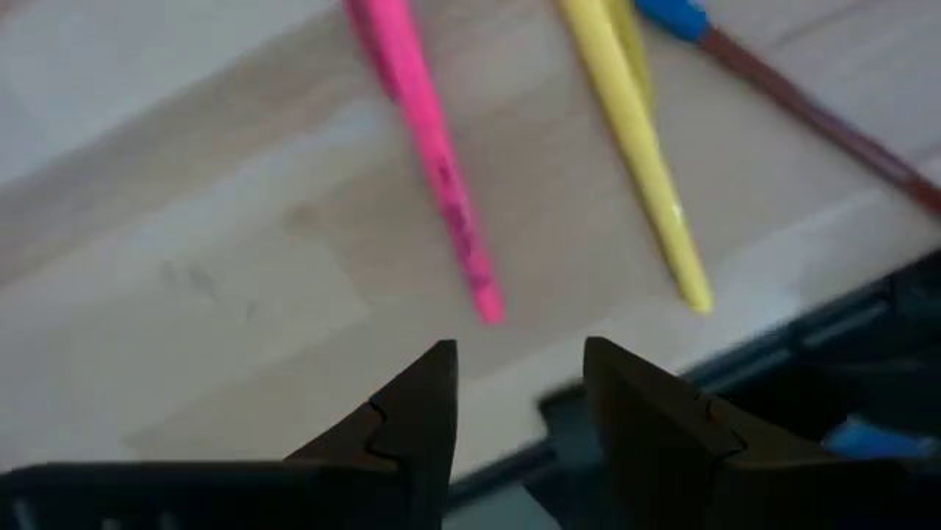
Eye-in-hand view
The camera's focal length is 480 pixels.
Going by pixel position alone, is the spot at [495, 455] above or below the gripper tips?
The spot at [495, 455] appears below the gripper tips in the shot.
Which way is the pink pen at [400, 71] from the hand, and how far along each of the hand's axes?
Head 0.03 m to the left, 0.06 m up and 0.07 m forward.
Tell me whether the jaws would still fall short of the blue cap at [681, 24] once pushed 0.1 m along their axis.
No.
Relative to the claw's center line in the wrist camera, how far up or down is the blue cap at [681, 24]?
Move 0.08 m up.
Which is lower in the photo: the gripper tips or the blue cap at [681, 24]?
In the photo, the gripper tips appear lower than the blue cap at [681, 24].
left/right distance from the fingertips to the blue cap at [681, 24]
Best guess: 0.06 m to the right.
